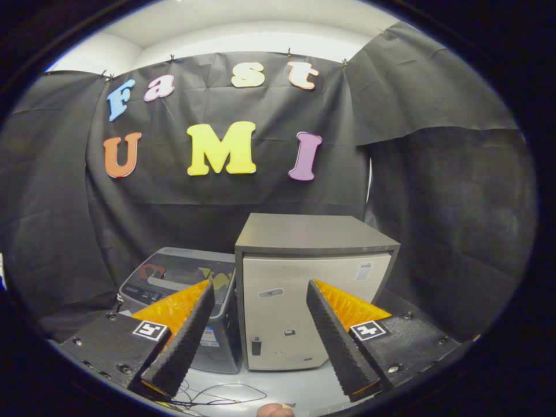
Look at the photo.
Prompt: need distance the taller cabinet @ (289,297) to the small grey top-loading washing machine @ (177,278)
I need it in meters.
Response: Estimated: 0.463 m.

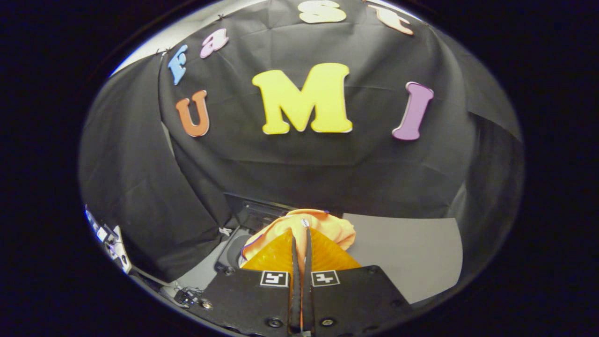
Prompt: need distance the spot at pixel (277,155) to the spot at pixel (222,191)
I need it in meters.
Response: Estimated: 0.657 m.

